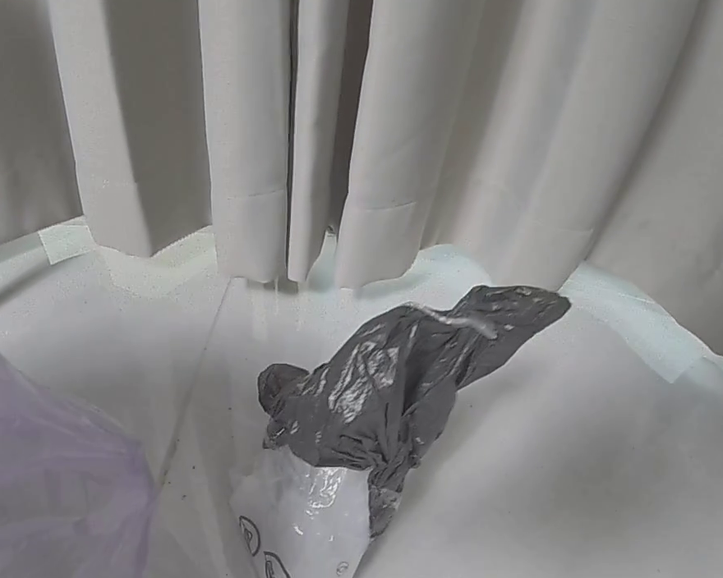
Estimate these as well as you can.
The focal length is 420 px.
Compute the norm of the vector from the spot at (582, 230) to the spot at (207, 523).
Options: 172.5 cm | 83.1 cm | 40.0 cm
40.0 cm
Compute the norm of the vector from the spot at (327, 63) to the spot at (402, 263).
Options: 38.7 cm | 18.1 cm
18.1 cm
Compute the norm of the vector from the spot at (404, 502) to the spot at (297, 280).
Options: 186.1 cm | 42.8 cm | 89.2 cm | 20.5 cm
20.5 cm
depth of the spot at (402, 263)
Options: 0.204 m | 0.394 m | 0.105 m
0.394 m
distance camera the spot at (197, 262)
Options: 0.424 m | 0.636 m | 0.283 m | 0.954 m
0.424 m
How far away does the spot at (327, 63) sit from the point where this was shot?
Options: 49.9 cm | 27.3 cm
27.3 cm
